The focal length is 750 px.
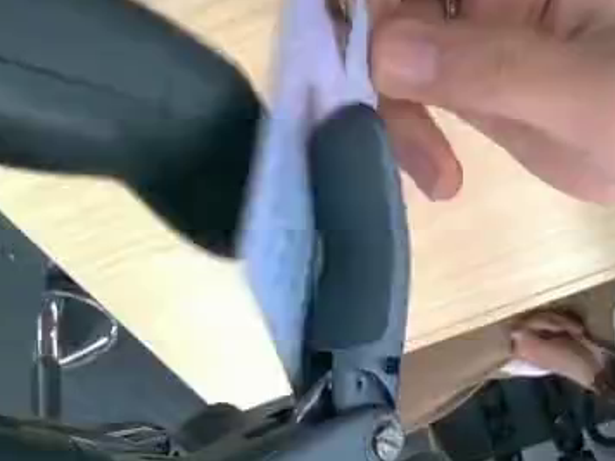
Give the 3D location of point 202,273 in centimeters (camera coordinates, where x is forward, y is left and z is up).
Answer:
(47.1, 6.6, -2.8)

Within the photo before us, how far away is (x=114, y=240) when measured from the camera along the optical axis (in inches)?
17.02

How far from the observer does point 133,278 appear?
0.461 m

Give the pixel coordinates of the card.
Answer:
(297, 130)

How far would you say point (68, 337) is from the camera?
64.74 inches

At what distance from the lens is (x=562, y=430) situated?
1957mm

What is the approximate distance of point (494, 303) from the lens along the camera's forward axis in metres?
0.567

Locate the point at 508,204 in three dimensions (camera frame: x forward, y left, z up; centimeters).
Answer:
(48.6, -13.0, 1.6)

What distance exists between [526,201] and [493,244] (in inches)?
1.63

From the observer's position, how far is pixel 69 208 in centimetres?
40.4

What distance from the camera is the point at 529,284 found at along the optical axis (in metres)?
0.557

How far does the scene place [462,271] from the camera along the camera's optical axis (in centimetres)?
53.2
